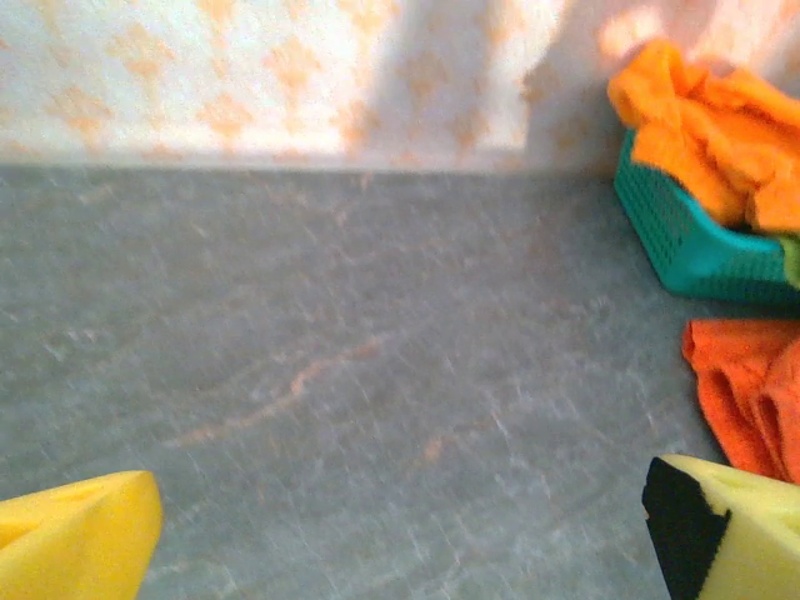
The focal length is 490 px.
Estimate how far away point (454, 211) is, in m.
0.550
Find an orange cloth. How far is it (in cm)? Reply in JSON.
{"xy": [754, 165], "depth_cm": 42.3}
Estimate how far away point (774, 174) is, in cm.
41.8
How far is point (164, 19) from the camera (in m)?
0.450
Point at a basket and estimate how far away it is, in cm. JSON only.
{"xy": [701, 259], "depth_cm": 46.4}
